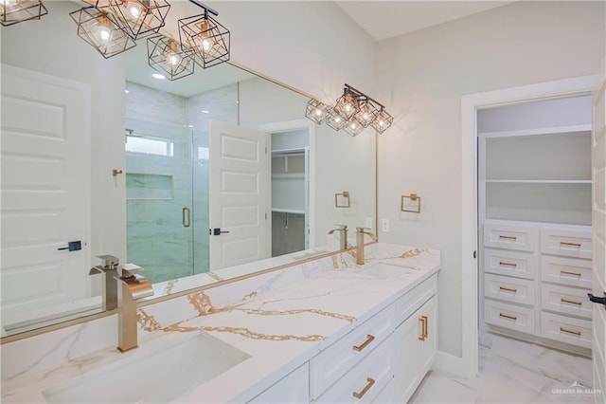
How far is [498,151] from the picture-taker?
10.7 feet

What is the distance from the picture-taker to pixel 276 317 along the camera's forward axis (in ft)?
4.29

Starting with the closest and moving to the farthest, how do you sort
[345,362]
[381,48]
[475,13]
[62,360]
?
[62,360], [345,362], [475,13], [381,48]

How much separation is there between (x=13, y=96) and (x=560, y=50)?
2711 millimetres

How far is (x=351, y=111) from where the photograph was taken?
224 centimetres

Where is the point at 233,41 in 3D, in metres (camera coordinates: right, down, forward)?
(-0.33, -0.76, 1.48)

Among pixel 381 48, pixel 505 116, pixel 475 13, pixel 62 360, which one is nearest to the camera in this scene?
pixel 62 360

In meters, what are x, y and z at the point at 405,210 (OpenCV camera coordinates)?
(0.84, 0.07, 2.55)

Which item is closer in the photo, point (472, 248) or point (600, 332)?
point (600, 332)

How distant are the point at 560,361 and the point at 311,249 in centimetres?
230

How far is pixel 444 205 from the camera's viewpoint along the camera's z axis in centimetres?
236

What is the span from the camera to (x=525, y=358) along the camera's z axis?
258 centimetres

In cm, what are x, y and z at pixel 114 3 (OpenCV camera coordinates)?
(-63, -67, 104)

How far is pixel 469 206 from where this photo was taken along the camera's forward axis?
225 cm

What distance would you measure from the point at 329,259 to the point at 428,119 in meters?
1.34

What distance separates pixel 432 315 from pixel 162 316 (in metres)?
1.83

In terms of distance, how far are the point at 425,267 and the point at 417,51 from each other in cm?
169

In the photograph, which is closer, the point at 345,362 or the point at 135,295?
the point at 135,295

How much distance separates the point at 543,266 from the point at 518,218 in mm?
578

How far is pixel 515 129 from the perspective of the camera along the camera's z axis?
10.3ft

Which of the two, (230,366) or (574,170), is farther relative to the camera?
(574,170)

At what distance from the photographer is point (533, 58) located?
2.02 metres

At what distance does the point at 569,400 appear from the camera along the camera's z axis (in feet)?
6.73
